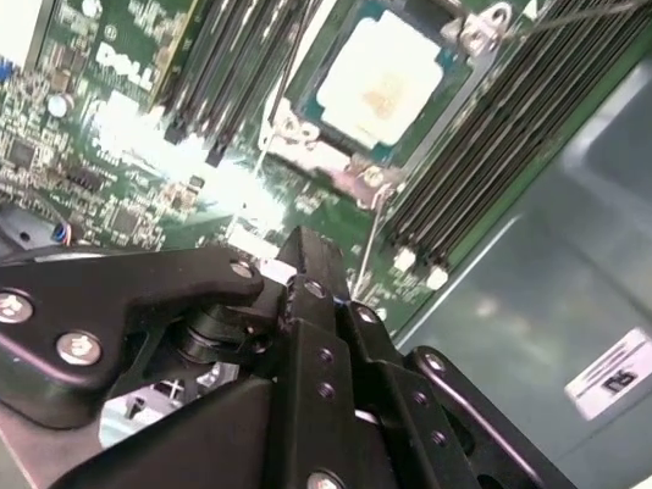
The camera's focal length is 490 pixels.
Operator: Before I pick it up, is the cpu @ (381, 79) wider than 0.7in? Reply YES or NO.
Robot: YES
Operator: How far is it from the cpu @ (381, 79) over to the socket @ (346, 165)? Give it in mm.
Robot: 40
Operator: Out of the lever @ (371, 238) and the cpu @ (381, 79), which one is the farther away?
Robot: lever
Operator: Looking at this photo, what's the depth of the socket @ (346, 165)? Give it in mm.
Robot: 227
